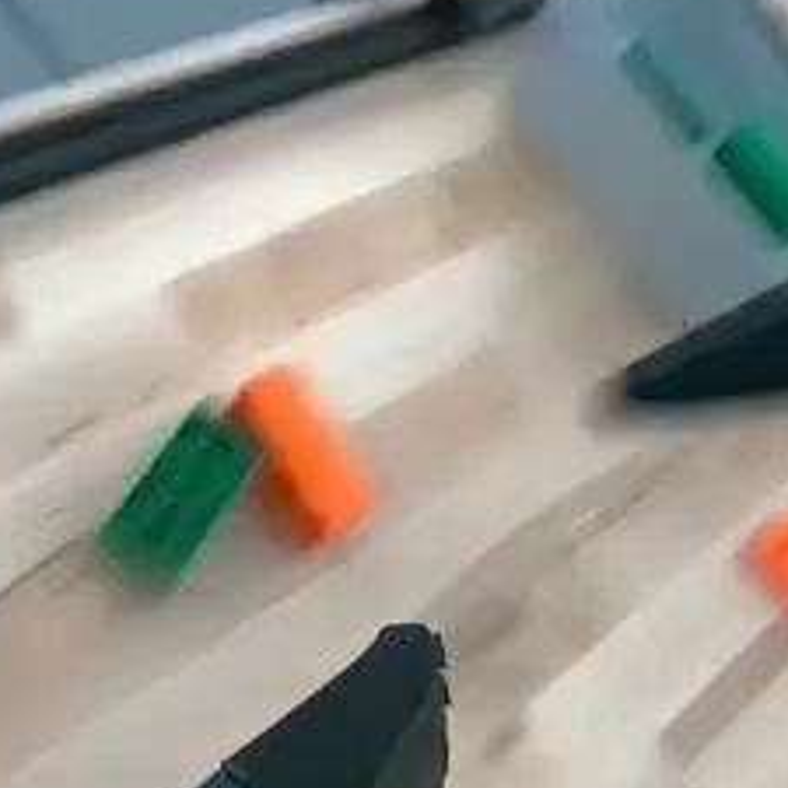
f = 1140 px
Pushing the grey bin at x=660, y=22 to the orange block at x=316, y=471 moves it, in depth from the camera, closer
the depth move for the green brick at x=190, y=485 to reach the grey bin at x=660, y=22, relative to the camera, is farther
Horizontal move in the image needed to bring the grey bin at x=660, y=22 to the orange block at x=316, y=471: left.
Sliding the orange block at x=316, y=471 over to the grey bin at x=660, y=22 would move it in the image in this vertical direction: up.
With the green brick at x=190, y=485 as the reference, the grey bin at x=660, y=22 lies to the right in the picture.
